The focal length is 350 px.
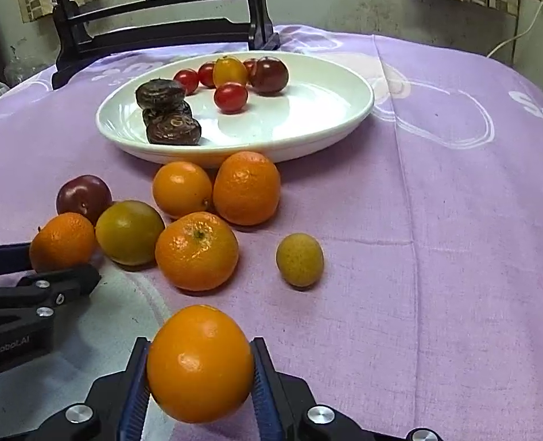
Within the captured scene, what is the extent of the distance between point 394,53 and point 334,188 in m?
0.333

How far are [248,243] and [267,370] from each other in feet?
0.390

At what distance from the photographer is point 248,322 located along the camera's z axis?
16.9 cm

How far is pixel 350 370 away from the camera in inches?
5.89

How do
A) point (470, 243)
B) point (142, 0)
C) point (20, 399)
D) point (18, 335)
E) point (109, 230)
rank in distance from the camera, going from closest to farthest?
point (18, 335)
point (20, 399)
point (109, 230)
point (470, 243)
point (142, 0)

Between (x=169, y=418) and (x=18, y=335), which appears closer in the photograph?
(x=18, y=335)

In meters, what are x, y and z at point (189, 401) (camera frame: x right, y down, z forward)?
(-0.022, 0.052, 0.090)

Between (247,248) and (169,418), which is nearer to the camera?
(169,418)

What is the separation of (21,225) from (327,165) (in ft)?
0.802

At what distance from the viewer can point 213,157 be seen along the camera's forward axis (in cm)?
22.4

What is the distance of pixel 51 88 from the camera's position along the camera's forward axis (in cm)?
49.5

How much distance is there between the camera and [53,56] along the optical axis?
1.185m

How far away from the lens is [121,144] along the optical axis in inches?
9.36

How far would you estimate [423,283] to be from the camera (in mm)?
184

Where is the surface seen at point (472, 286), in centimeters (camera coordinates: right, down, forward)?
(11.8, 3.4, 17.9)

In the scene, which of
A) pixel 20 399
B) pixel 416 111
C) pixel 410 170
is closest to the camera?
pixel 20 399

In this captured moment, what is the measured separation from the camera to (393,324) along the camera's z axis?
16.7 centimetres

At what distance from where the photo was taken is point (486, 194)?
0.770 feet

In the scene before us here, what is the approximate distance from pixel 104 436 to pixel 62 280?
120 millimetres

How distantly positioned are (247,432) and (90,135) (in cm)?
32.2

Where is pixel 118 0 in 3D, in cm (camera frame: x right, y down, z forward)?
(-49.6, -81.4, 101.0)

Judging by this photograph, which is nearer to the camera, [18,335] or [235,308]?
[18,335]

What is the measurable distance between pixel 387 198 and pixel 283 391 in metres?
0.181
